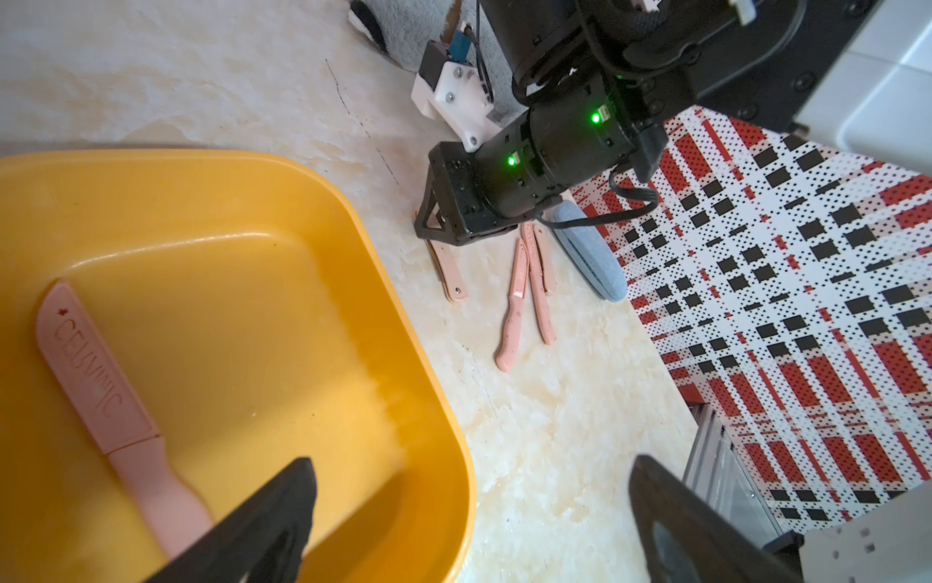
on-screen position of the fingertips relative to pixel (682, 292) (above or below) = below
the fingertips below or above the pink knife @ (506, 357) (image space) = below
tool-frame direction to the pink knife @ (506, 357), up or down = down
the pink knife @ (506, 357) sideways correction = 37 millimeters right
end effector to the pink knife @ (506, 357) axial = 196 millimeters
